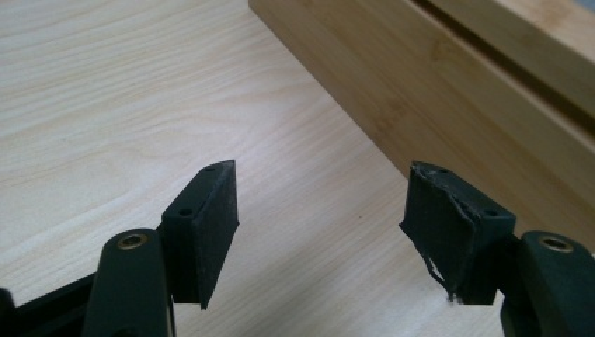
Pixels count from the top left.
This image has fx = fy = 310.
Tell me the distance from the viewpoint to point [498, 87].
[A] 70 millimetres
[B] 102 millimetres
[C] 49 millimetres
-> [B] 102 millimetres
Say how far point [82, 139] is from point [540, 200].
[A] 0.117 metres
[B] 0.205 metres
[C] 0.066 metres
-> [B] 0.205 metres
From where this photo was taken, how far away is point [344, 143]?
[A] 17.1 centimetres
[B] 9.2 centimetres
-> [A] 17.1 centimetres
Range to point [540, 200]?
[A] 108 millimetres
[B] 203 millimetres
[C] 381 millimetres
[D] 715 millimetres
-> [A] 108 millimetres
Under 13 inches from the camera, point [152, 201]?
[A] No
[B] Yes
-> [B] Yes
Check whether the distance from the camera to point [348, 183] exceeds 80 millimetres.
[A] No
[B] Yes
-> [B] Yes
